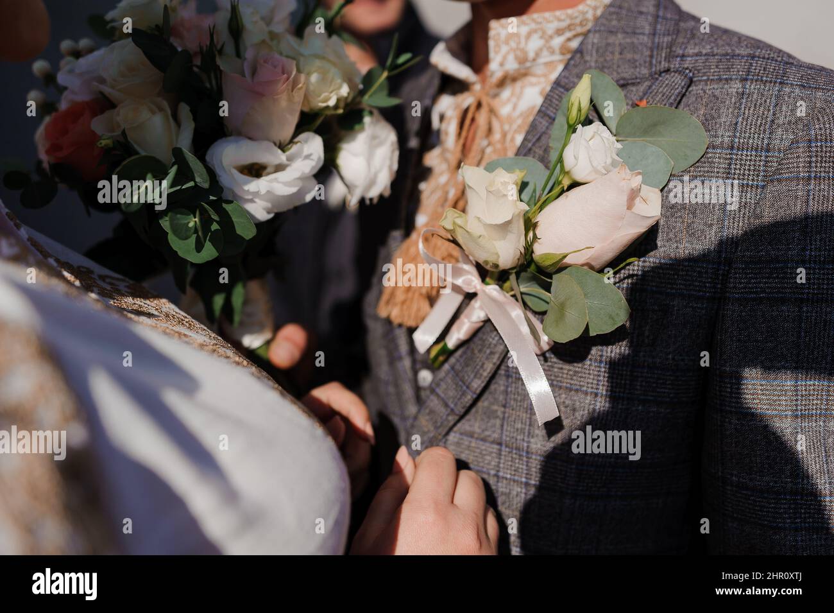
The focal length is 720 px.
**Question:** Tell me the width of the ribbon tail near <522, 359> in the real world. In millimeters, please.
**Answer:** 10 millimeters

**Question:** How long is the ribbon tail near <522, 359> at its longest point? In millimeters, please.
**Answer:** 69 millimeters

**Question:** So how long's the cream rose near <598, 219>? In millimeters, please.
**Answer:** 62 millimeters

